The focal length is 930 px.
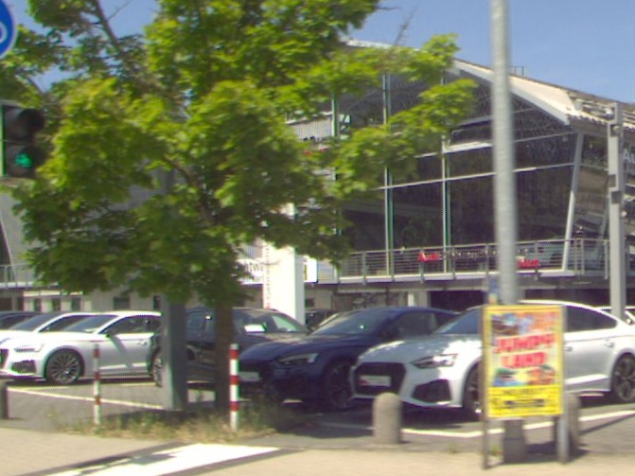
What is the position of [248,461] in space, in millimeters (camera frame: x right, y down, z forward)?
(-562, 1829, 8106)

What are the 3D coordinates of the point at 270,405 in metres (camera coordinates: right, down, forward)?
(-0.50, 1.81, 10.66)

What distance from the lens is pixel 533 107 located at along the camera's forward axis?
29668mm

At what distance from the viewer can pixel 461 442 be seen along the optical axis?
854cm

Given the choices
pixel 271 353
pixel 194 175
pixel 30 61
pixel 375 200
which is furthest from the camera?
pixel 271 353

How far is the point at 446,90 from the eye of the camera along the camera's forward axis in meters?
10.1

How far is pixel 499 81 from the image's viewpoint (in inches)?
293

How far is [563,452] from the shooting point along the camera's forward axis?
7.16 metres

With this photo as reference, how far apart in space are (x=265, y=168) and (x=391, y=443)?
104 inches

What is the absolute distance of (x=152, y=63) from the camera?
9085 mm

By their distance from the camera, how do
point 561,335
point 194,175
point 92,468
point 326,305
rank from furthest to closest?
point 326,305 > point 194,175 > point 92,468 > point 561,335

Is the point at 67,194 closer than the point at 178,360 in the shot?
Yes

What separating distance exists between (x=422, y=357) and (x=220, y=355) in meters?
2.29

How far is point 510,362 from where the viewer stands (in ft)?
23.6

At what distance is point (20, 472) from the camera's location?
27.9 ft

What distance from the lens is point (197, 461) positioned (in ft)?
27.1

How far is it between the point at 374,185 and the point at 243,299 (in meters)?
1.84

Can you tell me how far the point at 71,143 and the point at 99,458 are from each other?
2757mm

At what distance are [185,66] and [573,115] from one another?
21.6m

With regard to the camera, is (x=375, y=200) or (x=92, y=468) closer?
(x=92, y=468)

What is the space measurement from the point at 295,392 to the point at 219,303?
7.59 feet

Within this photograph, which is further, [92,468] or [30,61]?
[30,61]

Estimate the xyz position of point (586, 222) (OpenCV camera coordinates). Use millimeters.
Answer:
(16409, -953, 55191)
